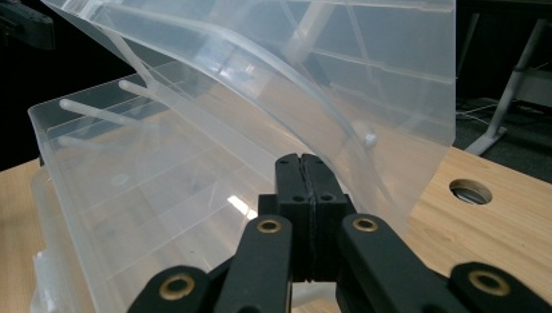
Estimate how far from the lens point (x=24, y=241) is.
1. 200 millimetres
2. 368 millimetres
2.
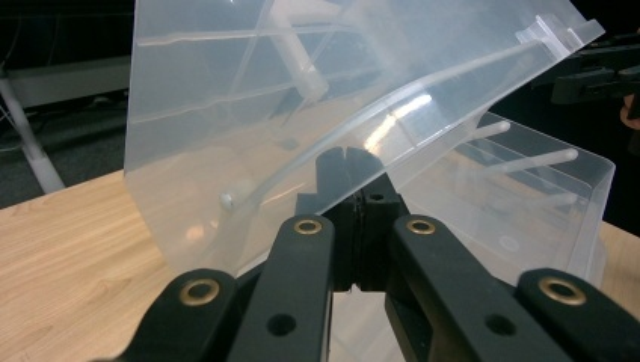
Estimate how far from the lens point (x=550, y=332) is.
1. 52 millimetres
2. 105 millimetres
1.
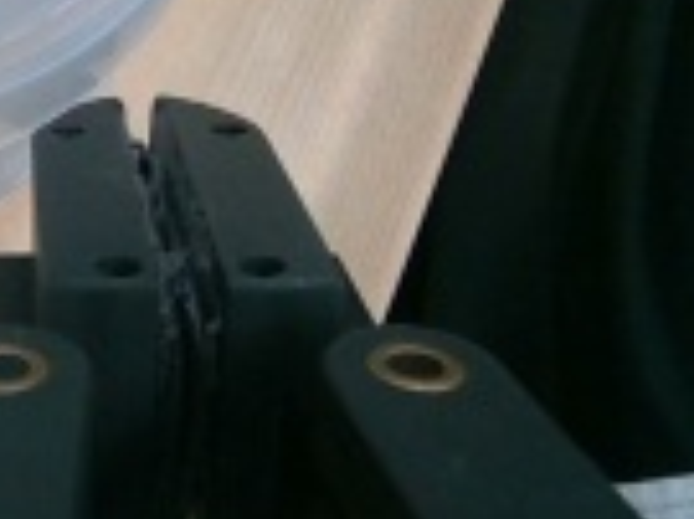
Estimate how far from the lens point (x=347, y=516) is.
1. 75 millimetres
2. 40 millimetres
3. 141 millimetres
1.
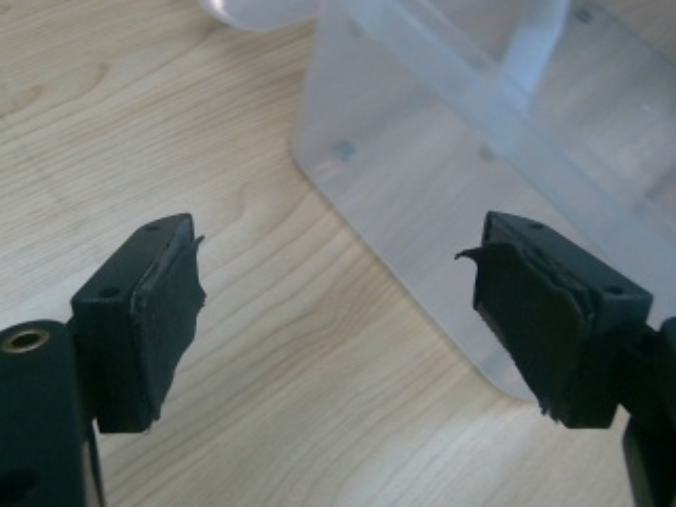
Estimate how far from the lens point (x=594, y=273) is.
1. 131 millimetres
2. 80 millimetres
2.
